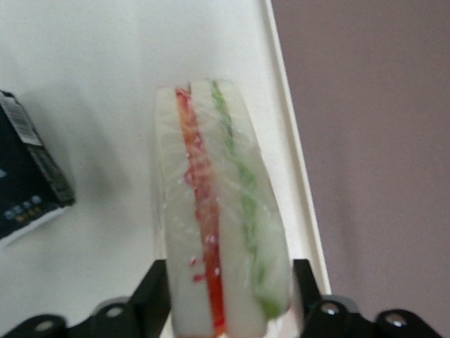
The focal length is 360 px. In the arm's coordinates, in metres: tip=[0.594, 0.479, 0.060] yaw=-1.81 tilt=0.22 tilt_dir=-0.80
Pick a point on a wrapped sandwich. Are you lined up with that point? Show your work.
Wrapped sandwich: pixel (216, 224)
Spot straight below the gripper: (234, 273)
Error right in the picture ≈ -0.007 m
Error up in the picture ≈ 0.025 m
Picture right, in the arm's axes = (cos(yaw), sin(yaw)) = (cos(-1.81), sin(-1.81)) = (-0.237, -0.972)
Picture up, in the arm's axes = (-sin(yaw), cos(yaw)) = (0.972, -0.237)
Move = error right * picture right + error up * picture up = -0.007 * (-0.237, -0.972) + 0.025 * (0.972, -0.237) = (0.026, 0.001) m
Goal = tip + move = (0.594, 0.479) + (0.026, 0.001) = (0.620, 0.480) m
Distance to move = sqrt(0.026^2 + 0.001^2) = 0.026 m
Lined up (within 0.02 m)? 0.026 >= 0.02, so no
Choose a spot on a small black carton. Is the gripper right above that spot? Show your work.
Small black carton: pixel (7, 173)
Spot straight below the gripper: (234, 273)
Error right in the picture ≈ -0.109 m
Error up in the picture ≈ 0.045 m
Picture right, in the arm's axes = (cos(yaw), sin(yaw)) = (cos(-1.81), sin(-1.81)) = (-0.237, -0.972)
Picture up, in the arm's axes = (-sin(yaw), cos(yaw)) = (0.972, -0.237)
Move = error right * picture right + error up * picture up = -0.109 * (-0.237, -0.972) + 0.045 * (0.972, -0.237) = (0.070, 0.095) m
Goal = tip + move = (0.594, 0.479) + (0.070, 0.095) = (0.664, 0.574) m
Distance to move = sqrt(0.070^2 + 0.095^2) = 0.118 m
Lined up (within 0.02 m)? 0.118 >= 0.02, so no
